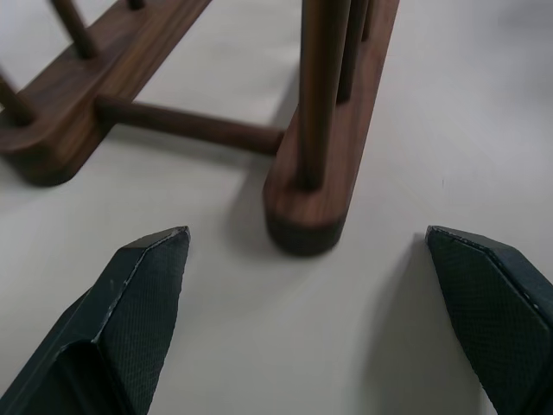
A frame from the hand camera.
Input: For this image, determine the depth of the point at (120, 120). Give it in meters. Digits only.
Output: 0.131
Input: how far away is the point at (262, 82) from the camera in this shot
Give it in meters. Digits only.
Output: 0.151
Input: Looking at this photo, is the point at (142, 167) farther from the camera than the point at (303, 305)? (yes/no)
Output: yes
Input: what depth is the point at (330, 207) at
Give it in meters. Digits only.
Output: 0.093
Input: Find the real distance, not the image one, between the point at (313, 81) and the point at (262, 82). Give it in meters. Digits only.
Output: 0.089
Input: In this picture, how far from the camera is the point at (313, 81)? Give it in meters. Digits only.
Output: 0.069
Input: What's the range from the camera to the point at (211, 356)? Give it in meters. Digits only.
Output: 0.087
